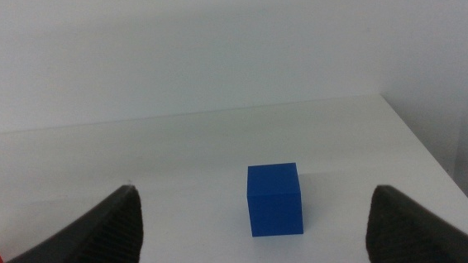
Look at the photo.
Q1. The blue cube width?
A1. 4.8 cm.

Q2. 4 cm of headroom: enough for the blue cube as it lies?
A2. No.

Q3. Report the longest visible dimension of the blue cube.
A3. 6.7 cm.

